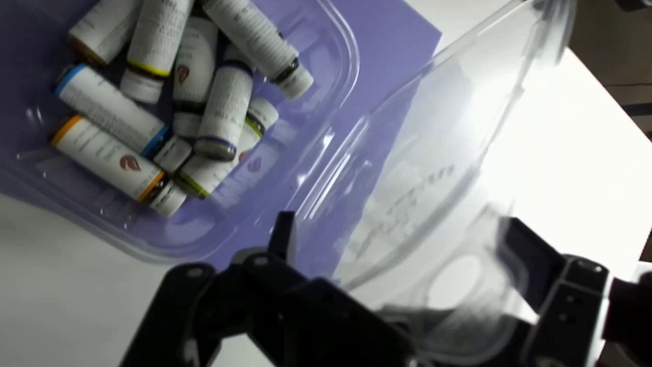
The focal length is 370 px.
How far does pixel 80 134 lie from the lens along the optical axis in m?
0.208

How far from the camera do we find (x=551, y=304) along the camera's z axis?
91mm

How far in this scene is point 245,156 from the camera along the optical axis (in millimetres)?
252

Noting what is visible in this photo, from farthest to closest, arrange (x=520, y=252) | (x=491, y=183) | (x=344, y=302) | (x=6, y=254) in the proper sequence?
1. (x=491, y=183)
2. (x=6, y=254)
3. (x=520, y=252)
4. (x=344, y=302)

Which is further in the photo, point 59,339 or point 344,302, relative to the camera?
point 59,339

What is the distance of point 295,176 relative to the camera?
0.934 ft

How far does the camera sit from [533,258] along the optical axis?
13.2 cm

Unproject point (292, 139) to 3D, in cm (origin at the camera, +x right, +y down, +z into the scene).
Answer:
(-2.6, -3.4, 27.9)

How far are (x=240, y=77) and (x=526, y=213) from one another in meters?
0.326

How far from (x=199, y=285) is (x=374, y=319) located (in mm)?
49

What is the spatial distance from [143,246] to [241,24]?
0.156m

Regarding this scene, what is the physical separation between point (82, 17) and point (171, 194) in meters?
0.109

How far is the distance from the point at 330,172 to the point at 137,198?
5.46 inches

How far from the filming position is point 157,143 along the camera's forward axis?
8.80 inches

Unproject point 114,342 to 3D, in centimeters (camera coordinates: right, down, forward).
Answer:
(-14.2, 10.4, 24.8)

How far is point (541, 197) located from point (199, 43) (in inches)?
14.52

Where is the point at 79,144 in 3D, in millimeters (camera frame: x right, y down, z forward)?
(-139, -23, 208)

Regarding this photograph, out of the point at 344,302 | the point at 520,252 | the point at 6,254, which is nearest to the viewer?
the point at 344,302

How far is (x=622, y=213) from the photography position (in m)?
0.466

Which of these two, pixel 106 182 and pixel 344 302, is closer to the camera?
pixel 344 302

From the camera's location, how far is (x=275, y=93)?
0.861 feet

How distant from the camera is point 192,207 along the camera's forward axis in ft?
0.837

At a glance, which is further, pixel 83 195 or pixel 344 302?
pixel 83 195
